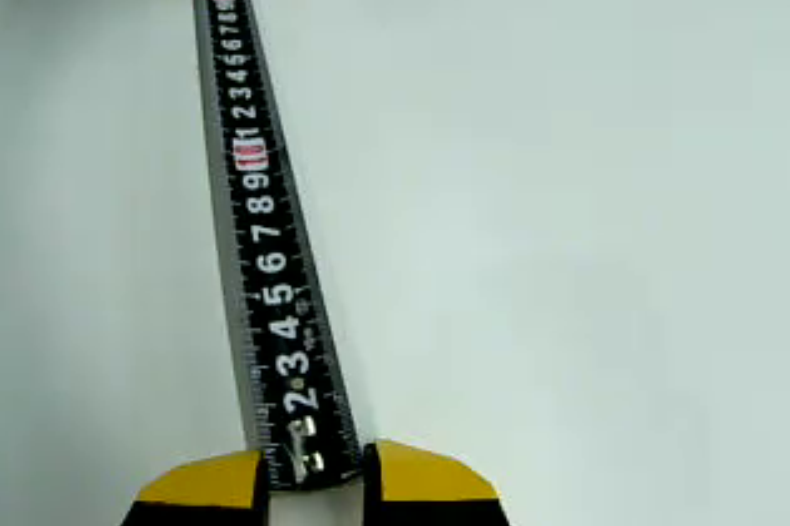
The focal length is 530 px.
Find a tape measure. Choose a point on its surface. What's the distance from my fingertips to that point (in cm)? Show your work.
Where the fingertips would meet: at (332, 428), depth ≈ 12.5 cm
Tape measure: at (292, 381), depth ≈ 12.7 cm
Ahead = object depth - fingertip depth = 12.7 - 12.5 = 0.2 cm
Right of the fingertips ≈ -1.0 cm
Down from the fingertips ≈ -1.2 cm
Distance = sqrt(ahead^2 + right^2 + down^2) = sqrt(0.2^2 + (-1.0)^2 + (-1.2)^2) = 1.6 cm
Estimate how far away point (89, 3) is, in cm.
23.9
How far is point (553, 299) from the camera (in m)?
0.144
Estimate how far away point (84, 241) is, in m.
0.162
